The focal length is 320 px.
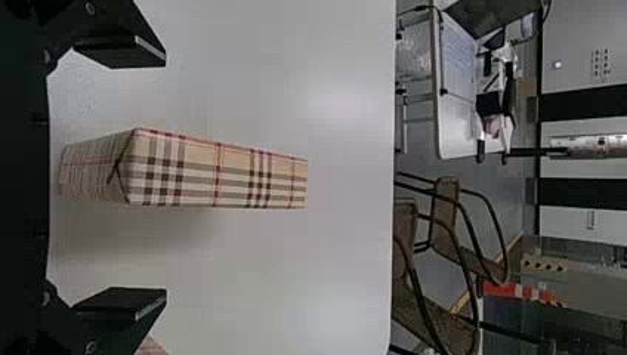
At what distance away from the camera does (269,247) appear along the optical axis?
31.8 cm

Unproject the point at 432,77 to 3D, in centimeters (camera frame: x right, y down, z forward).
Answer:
(34.3, -29.6, 96.3)

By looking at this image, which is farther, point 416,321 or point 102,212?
point 416,321

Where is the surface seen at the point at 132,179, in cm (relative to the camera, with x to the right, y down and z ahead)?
(-7.2, 0.1, 12.3)

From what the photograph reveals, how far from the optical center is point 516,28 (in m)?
1.189

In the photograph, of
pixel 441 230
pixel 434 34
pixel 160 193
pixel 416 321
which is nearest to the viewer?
pixel 160 193

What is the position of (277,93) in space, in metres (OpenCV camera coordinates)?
(-0.041, -0.081, 0.318)

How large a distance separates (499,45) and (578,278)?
281.10 inches

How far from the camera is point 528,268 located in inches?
265.79

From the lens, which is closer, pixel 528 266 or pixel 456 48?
pixel 456 48

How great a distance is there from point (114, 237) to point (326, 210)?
225 millimetres

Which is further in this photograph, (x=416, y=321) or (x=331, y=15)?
(x=416, y=321)

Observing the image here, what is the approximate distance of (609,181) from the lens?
7.342 meters

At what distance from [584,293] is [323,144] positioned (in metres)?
8.119

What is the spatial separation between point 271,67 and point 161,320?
0.776ft

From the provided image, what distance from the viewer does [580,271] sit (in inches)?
244.89

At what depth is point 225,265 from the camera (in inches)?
10.98

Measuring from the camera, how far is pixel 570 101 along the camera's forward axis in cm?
788.5

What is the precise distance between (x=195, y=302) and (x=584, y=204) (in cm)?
974.6

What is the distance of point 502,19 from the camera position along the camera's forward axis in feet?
3.594

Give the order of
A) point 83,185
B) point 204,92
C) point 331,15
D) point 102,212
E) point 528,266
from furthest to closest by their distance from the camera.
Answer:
point 528,266 > point 331,15 > point 204,92 > point 102,212 > point 83,185

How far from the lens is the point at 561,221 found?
7.786 metres

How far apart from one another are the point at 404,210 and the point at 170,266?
1314 millimetres
